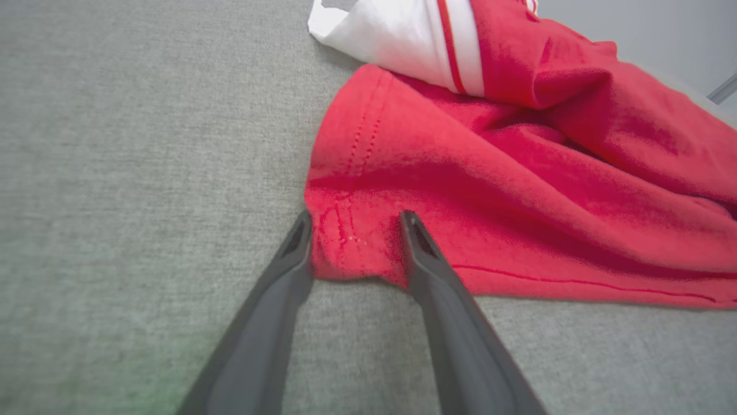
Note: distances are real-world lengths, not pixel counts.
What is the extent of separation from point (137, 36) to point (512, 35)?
7.32 inches

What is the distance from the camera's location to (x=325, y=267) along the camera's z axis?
9.2 cm

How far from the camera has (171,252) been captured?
0.272 ft

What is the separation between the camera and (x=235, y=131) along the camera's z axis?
0.115 metres

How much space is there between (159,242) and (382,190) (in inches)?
3.02

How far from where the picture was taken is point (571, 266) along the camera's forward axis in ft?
0.378

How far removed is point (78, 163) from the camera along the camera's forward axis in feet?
0.298

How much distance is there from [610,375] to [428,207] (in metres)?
0.089

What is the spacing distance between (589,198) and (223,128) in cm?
16.3

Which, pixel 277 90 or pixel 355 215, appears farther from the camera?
pixel 277 90

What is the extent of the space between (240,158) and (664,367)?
7.31 inches

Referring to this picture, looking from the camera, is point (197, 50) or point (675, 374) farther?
point (197, 50)

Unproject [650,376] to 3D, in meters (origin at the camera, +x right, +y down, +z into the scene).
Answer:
(0.108, 0.068, 0.100)

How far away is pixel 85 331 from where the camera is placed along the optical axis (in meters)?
0.068

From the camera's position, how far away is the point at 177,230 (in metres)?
0.087

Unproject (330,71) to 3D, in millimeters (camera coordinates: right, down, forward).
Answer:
(-20, -70, 155)

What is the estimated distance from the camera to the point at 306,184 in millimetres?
108

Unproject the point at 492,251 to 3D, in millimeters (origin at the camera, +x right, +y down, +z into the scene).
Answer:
(49, 21, 111)

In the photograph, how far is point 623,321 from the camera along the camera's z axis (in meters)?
0.111

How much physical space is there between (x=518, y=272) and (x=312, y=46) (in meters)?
0.162
